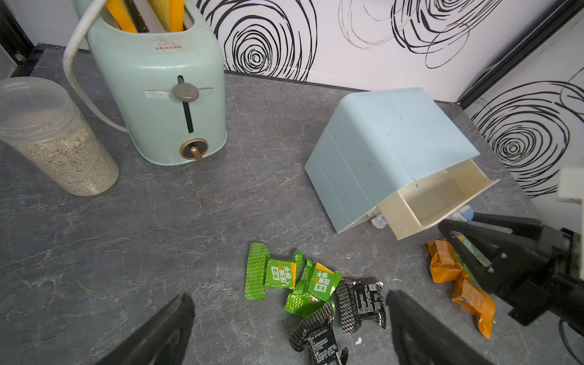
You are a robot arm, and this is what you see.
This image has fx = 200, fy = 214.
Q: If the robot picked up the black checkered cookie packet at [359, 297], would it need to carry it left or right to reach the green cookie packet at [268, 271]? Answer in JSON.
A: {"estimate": "left"}
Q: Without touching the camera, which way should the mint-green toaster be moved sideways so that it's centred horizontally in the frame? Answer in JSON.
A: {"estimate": "right"}
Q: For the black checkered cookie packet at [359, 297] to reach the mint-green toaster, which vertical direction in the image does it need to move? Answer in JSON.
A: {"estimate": "up"}
